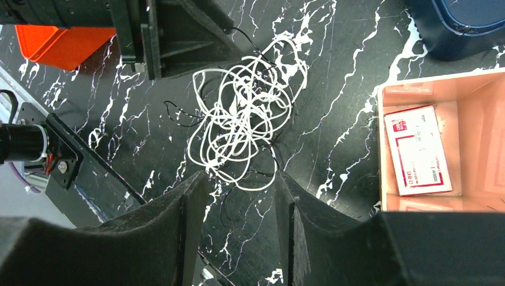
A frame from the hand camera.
Question: What's the camera's distance to the dark blue tray at (460,25)? (in centimetres) Roughly is fine.
Answer: Roughly 17 cm.

Question: How much lateral travel brings the tool tip in line with the dark blue tray at (460,25)? (in centimetres) Roughly is fine.
Answer: Right 14 cm.

